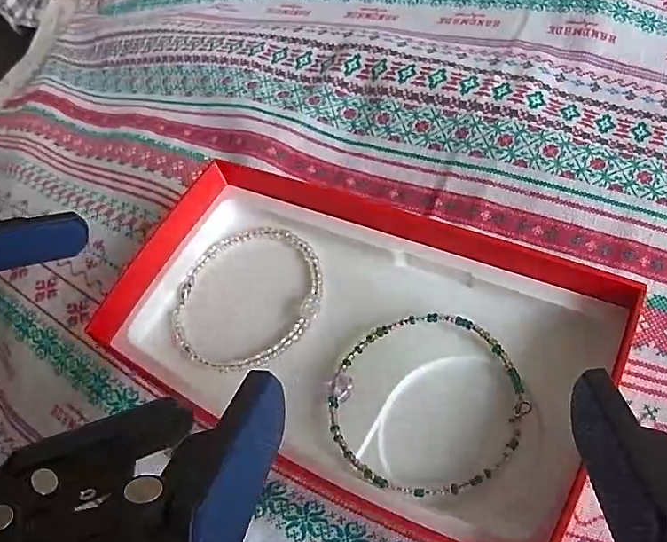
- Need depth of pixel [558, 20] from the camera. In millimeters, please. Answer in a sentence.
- Relative to the camera, pixel [558, 20] sits at a depth of 277 mm.
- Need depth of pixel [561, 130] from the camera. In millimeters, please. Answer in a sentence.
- Relative to the camera, pixel [561, 130] sits at a depth of 232 mm.
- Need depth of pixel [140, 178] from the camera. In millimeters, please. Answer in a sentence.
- Relative to the camera, pixel [140, 178] sits at a depth of 301 mm.
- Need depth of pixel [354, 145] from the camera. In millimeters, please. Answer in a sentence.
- Relative to the camera, pixel [354, 145] sits at a depth of 278 mm.
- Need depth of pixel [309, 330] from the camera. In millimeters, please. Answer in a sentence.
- Relative to the camera, pixel [309, 330] sits at a depth of 197 mm.
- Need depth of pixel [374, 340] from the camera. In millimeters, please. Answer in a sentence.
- Relative to the camera, pixel [374, 340] sits at a depth of 184 mm.
